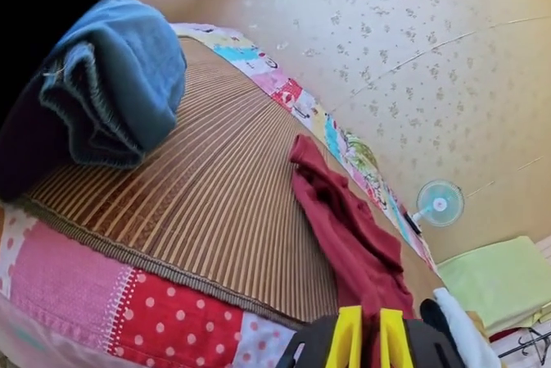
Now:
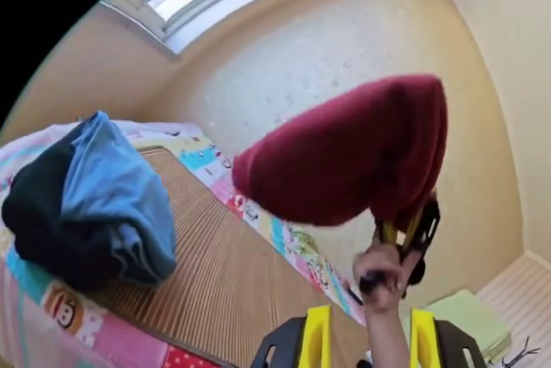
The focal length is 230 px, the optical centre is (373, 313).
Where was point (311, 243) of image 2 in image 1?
[369, 156]
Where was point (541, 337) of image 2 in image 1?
out of view
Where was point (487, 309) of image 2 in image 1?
[548, 263]
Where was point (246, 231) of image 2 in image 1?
[294, 126]
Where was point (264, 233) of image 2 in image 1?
[318, 133]
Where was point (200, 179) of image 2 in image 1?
[237, 67]
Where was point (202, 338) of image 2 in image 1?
[209, 254]
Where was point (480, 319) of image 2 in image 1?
[539, 272]
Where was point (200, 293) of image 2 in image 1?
[217, 182]
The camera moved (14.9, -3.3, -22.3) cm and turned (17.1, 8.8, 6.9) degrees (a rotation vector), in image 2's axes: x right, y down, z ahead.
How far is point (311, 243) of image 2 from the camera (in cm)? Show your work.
Match in image 1: (369, 156)
Lens distortion: too large to triangulate
Estimated depth ≈ 185.8 cm
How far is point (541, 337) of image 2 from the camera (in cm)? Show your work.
Match in image 1: out of view, so can't triangulate
Estimated depth ≈ 276.2 cm
